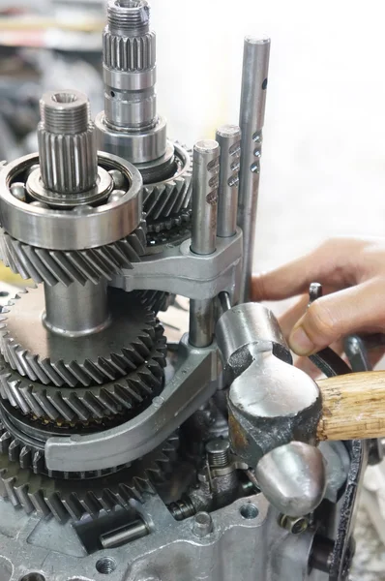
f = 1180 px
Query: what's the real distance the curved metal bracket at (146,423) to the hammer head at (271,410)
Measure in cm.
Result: 9.3
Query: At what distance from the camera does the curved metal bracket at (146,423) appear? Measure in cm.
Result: 59.3
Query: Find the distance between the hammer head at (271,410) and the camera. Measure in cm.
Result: 52.1
